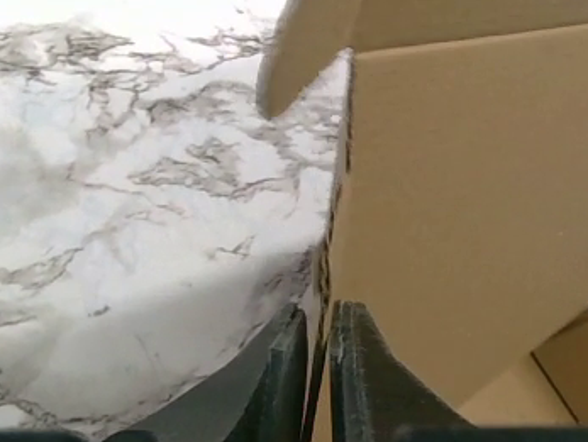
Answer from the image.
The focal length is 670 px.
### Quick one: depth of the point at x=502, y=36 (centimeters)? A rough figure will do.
18 cm

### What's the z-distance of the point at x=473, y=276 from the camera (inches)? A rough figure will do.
10 in

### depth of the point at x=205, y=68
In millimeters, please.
431 mm

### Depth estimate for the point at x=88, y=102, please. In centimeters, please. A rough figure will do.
38 cm

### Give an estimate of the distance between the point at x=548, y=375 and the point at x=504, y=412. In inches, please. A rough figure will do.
2 in

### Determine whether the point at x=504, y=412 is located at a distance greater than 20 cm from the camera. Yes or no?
yes

